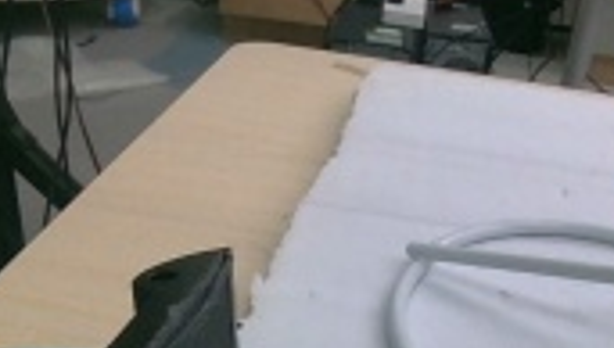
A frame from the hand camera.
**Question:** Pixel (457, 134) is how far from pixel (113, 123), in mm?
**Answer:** ~1798 mm

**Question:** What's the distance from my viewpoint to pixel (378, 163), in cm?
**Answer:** ~33.9 cm

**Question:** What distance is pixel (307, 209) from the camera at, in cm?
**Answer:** ~29.8 cm

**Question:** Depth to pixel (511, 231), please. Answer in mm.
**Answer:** ~284 mm

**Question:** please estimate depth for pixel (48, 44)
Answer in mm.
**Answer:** ~2517 mm

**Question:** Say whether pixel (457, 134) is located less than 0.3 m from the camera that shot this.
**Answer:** no

